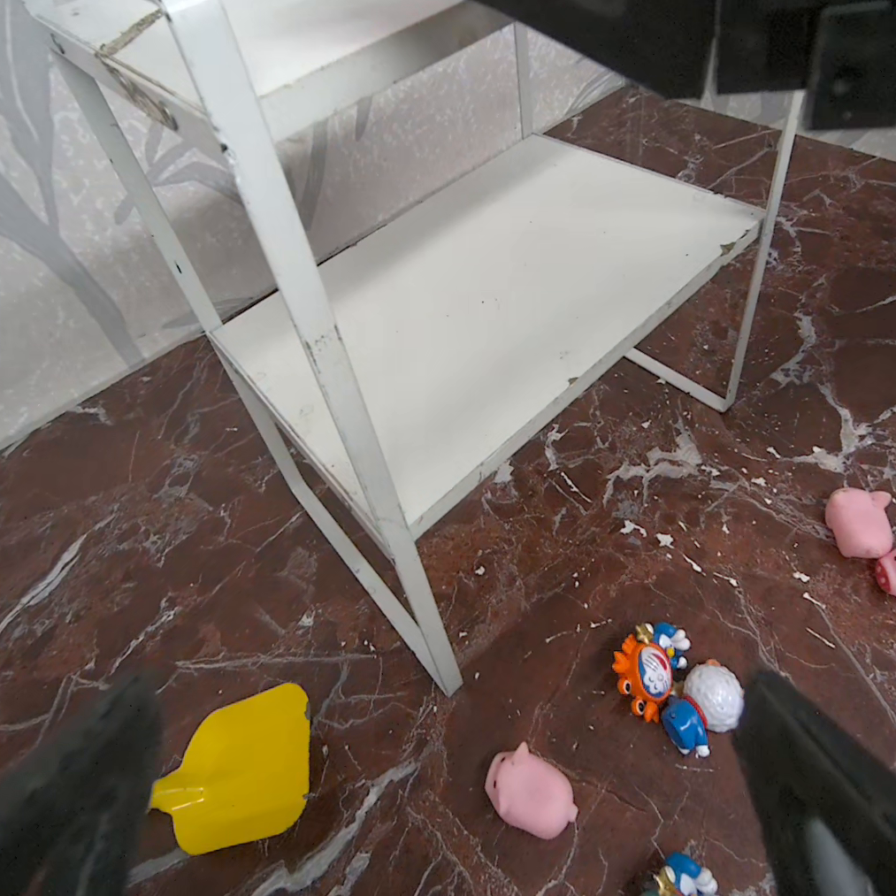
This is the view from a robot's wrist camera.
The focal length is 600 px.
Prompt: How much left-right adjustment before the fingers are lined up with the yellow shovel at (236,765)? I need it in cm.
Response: left: 12.2 cm

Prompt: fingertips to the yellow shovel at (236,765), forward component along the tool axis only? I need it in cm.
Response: about 15.5 cm

